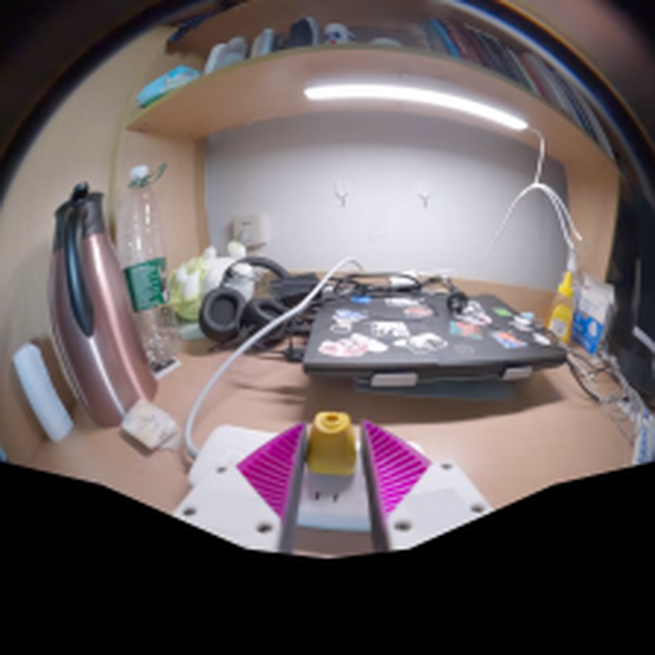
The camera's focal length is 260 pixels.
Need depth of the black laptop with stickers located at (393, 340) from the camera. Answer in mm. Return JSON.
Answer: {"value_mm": 284}
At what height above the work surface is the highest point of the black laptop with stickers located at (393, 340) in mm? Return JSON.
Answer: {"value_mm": 61}
